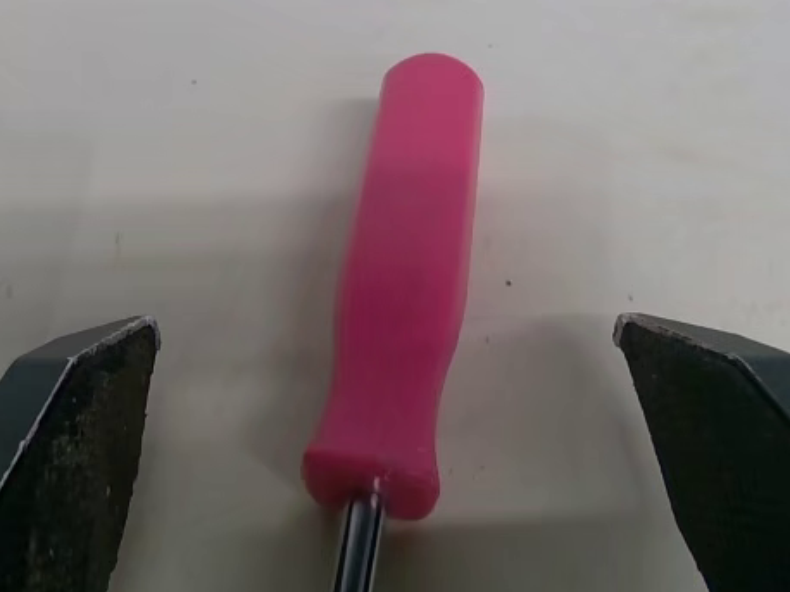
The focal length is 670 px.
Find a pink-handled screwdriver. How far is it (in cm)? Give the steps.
Location: (368, 463)
Edges: (332, 377), (440, 392)
Size in the image = sqrt((440 - 332)**2 + (392 - 377)**2) = 109 px
Actual size ~ 1.5 cm
Distance = focal length * actual size / size in the image = 670 * 1.5 / 109 = 9.2 cm
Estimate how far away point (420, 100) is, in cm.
12.1
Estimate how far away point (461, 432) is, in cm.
10.5
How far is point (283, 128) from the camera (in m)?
0.143
